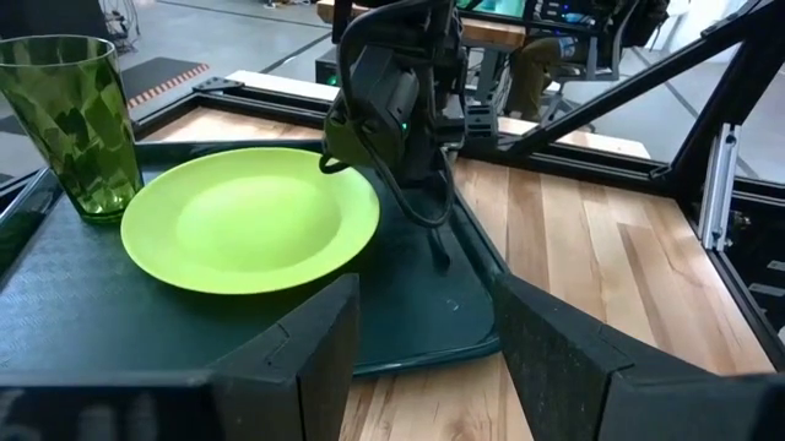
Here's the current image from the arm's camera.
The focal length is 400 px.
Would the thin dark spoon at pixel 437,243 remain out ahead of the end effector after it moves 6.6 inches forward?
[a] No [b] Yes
[b]
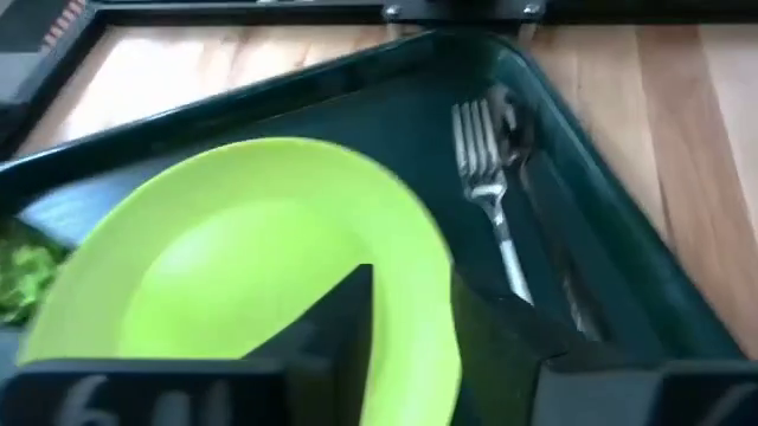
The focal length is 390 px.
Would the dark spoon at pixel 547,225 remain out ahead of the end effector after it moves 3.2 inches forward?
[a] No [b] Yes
[b]
